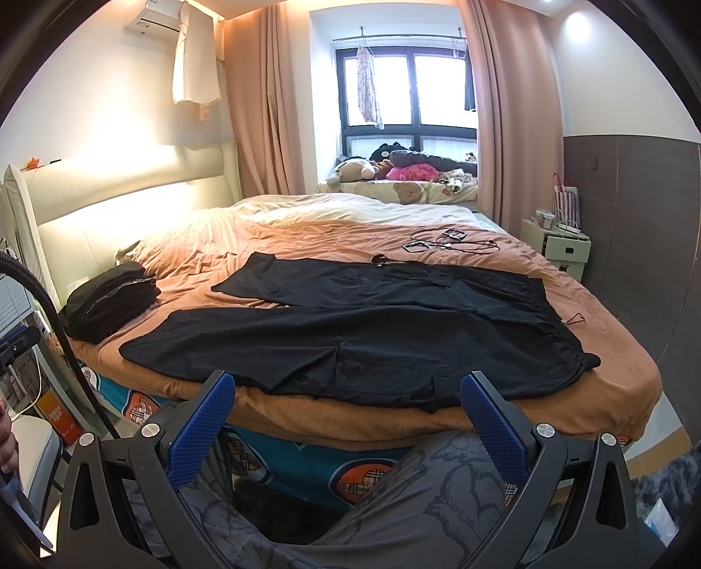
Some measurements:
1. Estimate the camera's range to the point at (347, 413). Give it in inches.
Estimated at 10.2 inches.
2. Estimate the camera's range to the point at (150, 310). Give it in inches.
Estimated at 20.6 inches.
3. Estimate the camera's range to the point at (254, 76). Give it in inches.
Estimated at 53.4 inches.
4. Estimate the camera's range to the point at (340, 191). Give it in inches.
Estimated at 60.5 inches.
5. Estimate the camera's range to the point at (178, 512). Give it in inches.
Estimated at 1.6 inches.
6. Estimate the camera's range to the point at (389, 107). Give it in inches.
Estimated at 81.8 inches.
